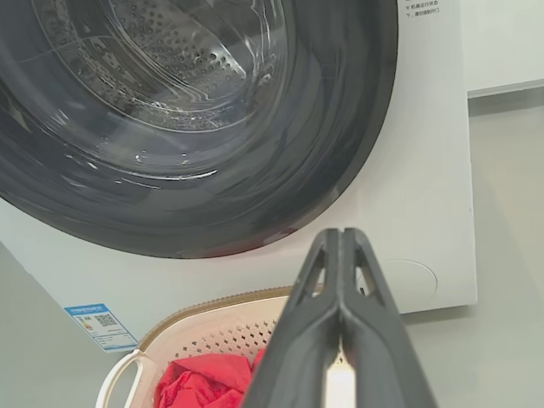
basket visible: Yep
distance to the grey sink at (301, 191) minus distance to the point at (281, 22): Grey sink not found
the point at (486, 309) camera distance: 58.7 centimeters
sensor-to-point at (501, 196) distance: 78.7 centimeters
